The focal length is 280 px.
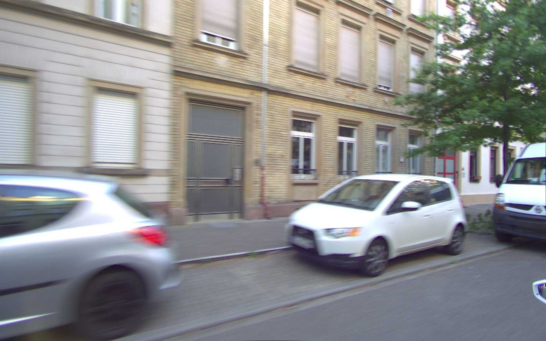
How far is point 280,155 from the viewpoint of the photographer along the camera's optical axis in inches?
360

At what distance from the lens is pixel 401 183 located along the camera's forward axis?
4884 millimetres

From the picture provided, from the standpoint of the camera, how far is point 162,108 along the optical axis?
726 centimetres

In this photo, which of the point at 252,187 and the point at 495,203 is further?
the point at 252,187

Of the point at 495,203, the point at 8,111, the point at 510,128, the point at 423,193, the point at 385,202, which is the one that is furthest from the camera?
the point at 510,128

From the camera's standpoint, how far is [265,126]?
28.9ft

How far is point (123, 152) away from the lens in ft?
22.9

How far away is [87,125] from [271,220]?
5.35m

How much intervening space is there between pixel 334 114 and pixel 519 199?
5.86m

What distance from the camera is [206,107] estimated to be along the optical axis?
8088 mm

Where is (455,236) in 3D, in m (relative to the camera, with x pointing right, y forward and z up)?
(3.65, 5.65, -1.25)

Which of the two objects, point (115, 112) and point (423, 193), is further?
point (115, 112)

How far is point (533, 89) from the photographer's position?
9.06 meters

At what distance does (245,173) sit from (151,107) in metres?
3.10

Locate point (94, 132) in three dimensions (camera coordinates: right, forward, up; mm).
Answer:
(-4311, 6687, 918)

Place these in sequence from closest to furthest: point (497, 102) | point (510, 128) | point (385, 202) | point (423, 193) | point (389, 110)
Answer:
1. point (385, 202)
2. point (423, 193)
3. point (497, 102)
4. point (510, 128)
5. point (389, 110)

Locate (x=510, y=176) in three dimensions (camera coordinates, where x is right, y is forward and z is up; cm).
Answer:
(574, 682, -10)

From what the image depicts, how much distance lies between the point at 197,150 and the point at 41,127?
3.41 meters

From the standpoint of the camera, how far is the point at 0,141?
583 centimetres

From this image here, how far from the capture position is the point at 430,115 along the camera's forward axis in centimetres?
1080

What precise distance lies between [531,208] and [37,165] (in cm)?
1052

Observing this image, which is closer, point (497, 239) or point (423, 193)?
point (423, 193)

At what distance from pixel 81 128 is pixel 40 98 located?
914 millimetres
